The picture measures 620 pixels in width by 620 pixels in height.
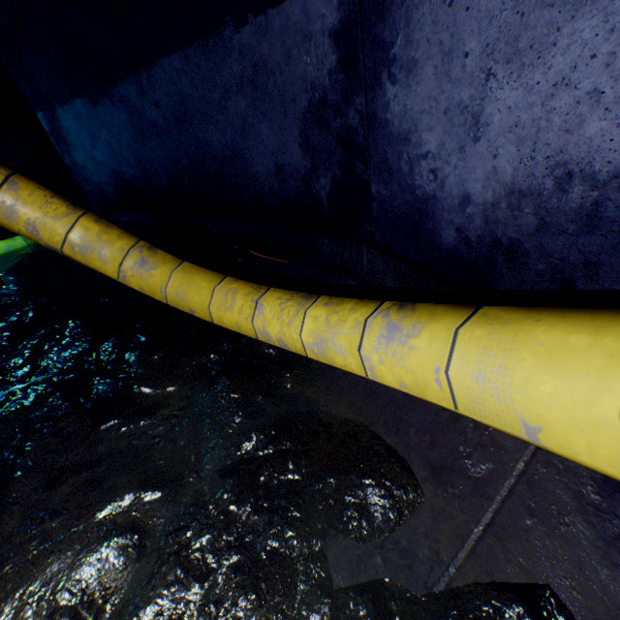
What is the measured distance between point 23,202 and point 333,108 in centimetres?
228

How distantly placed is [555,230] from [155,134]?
4600 mm

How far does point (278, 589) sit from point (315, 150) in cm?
264

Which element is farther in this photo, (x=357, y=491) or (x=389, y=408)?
(x=389, y=408)

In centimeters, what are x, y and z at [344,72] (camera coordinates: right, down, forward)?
(22, -149, 195)

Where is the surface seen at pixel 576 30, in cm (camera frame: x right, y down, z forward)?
(81, -85, 94)

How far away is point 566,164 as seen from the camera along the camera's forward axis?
3.58ft

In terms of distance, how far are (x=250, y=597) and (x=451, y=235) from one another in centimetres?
182

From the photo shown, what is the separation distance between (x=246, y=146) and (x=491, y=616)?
3616 mm

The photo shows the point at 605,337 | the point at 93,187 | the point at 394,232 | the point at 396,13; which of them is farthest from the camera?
the point at 93,187

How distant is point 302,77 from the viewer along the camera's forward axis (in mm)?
2217

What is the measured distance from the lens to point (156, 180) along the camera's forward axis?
4.57m

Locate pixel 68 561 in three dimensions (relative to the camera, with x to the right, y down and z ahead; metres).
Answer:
(-0.95, 0.99, 1.22)

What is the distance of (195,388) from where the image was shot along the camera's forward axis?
210 centimetres

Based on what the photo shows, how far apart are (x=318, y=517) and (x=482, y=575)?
627mm

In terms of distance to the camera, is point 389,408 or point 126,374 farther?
point 126,374

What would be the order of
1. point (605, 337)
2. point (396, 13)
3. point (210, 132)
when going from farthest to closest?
point (210, 132) > point (396, 13) > point (605, 337)

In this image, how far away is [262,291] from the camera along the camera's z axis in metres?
2.16

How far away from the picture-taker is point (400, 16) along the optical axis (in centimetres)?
148

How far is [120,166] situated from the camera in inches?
189

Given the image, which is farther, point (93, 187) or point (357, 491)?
point (93, 187)

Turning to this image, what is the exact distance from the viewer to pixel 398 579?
3.74ft

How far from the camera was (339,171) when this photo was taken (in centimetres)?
236
